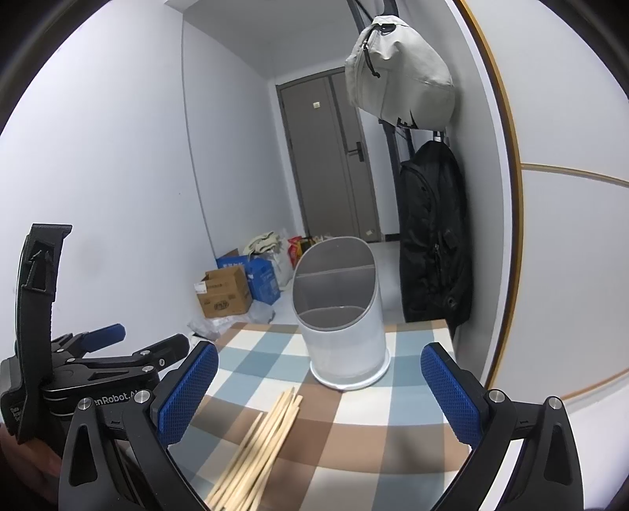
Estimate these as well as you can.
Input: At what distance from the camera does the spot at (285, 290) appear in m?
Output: 1.77 m
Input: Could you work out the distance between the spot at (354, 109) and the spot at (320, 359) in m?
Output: 2.58 m
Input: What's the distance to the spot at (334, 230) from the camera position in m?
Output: 2.72 m
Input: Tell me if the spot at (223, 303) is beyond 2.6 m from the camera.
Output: No
